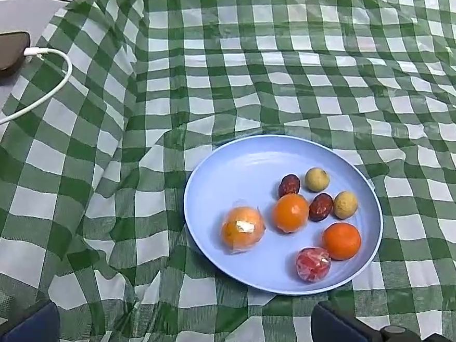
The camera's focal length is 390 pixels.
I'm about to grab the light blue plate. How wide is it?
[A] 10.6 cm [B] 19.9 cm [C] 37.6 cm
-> B
